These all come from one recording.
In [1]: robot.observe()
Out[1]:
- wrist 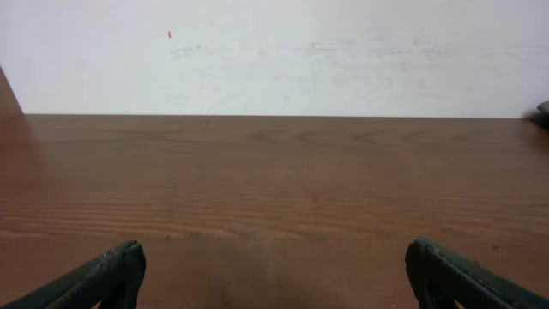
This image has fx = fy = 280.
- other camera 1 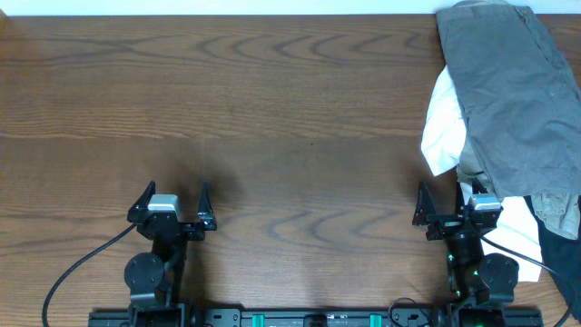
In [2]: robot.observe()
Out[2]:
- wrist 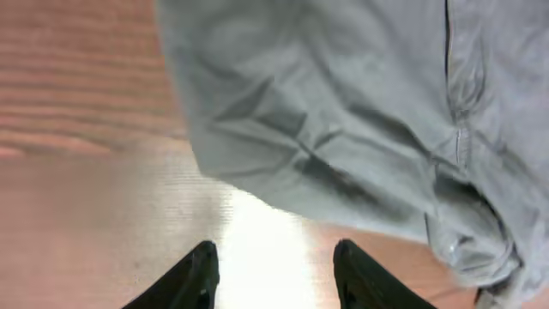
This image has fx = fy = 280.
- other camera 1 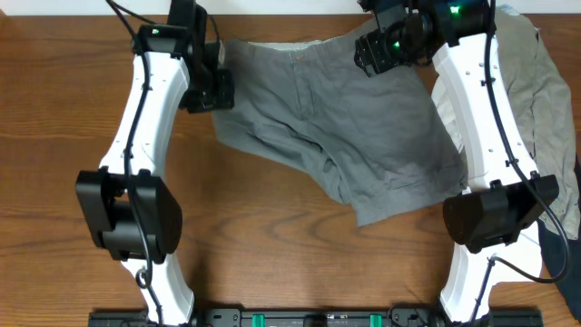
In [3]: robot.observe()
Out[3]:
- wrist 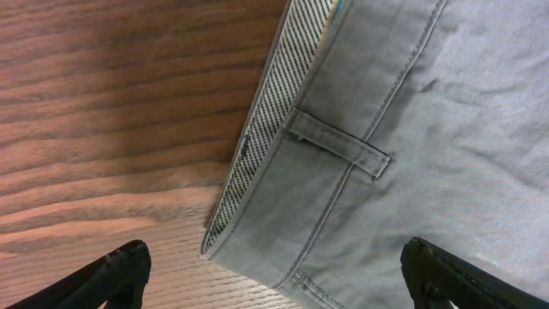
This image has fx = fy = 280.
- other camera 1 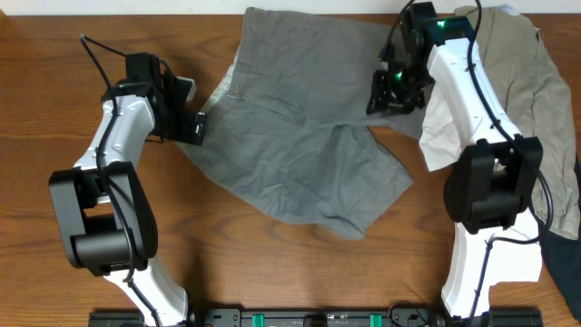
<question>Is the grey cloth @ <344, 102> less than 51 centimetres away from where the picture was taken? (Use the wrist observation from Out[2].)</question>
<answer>yep</answer>
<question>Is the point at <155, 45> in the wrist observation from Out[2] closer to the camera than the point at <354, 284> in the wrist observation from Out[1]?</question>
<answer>yep</answer>
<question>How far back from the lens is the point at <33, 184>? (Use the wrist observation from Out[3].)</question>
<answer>14 centimetres</answer>
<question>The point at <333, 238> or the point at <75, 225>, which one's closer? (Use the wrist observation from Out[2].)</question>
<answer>the point at <75, 225></answer>
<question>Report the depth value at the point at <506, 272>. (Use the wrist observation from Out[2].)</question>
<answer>30 centimetres</answer>
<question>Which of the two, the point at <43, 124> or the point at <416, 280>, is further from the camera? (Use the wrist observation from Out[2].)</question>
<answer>the point at <416, 280></answer>
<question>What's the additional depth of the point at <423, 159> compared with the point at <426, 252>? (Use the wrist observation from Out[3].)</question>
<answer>6 centimetres</answer>
